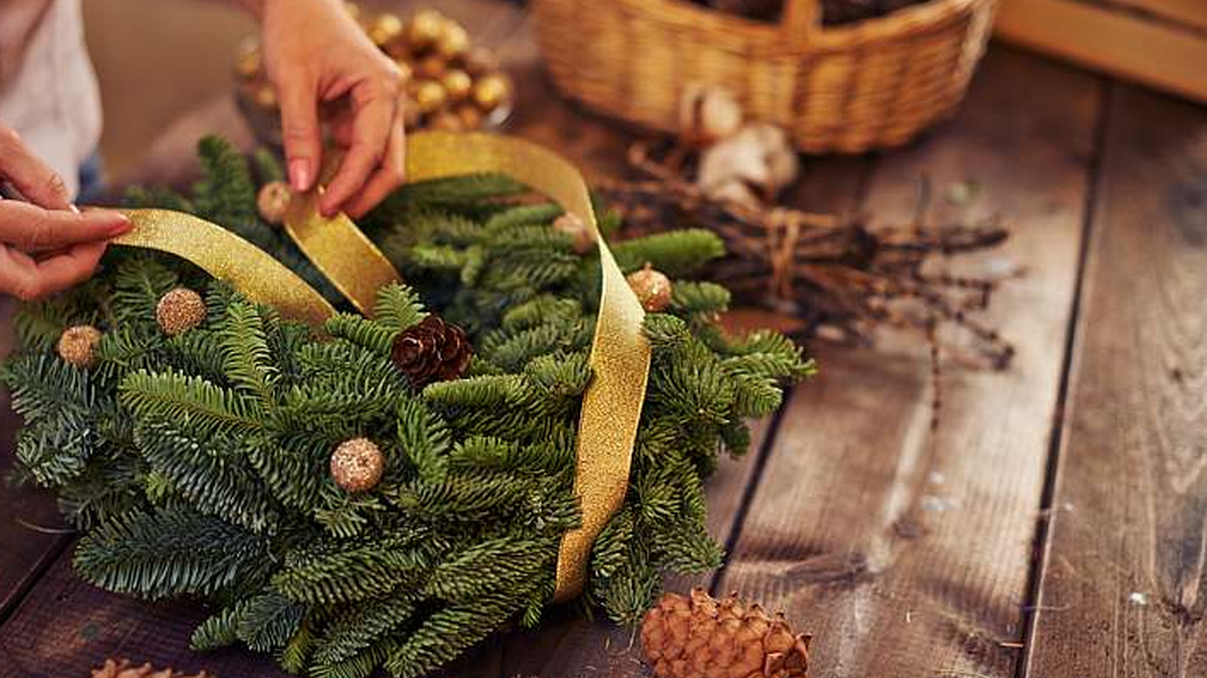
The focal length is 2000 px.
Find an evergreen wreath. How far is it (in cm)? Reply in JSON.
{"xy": [449, 451], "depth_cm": 83.0}
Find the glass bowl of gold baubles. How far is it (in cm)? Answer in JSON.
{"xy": [422, 70], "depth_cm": 120.1}
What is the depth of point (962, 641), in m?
0.88
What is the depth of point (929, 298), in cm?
106.4
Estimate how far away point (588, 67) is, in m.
1.25
